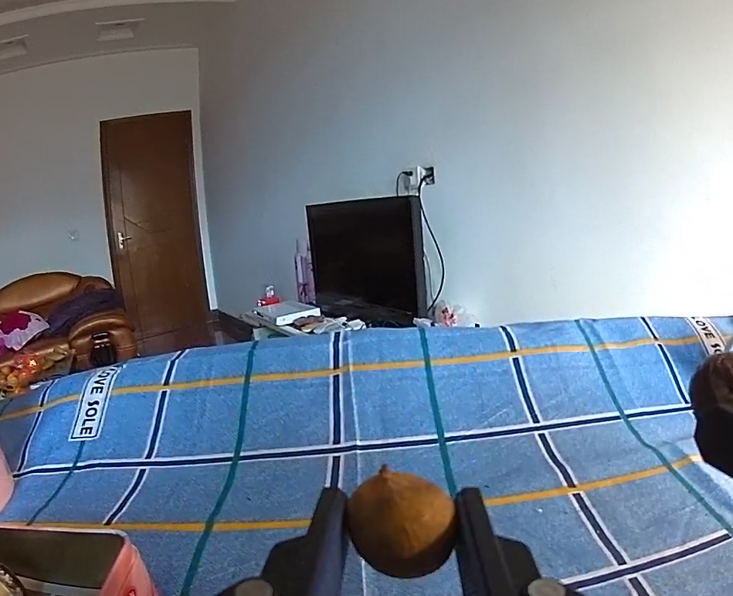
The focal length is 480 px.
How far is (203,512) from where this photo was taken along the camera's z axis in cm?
27.4

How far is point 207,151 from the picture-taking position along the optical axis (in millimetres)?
4014

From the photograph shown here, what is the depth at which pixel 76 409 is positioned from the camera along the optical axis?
0.379 meters

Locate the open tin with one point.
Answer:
(105,554)

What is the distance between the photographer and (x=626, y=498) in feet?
0.795

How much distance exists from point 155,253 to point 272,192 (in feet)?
5.649

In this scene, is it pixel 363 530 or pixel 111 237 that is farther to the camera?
pixel 111 237

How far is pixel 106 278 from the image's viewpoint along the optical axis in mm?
3757

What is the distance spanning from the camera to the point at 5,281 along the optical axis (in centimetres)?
316.0

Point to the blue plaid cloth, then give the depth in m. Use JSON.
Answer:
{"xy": [491, 411], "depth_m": 0.357}

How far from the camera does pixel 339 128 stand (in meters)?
2.227

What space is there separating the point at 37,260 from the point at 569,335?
4220 mm

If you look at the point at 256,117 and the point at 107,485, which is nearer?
the point at 107,485

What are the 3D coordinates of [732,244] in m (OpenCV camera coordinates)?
(0.888, -0.178, 0.907)

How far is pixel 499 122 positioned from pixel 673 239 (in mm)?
683

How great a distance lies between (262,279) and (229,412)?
3.057m

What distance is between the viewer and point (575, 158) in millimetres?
1252

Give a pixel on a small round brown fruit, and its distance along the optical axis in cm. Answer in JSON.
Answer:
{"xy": [402, 531], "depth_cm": 9.6}

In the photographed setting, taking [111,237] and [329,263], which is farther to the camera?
[111,237]

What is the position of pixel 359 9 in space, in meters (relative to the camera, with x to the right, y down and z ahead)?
(-0.057, -1.380, 1.944)
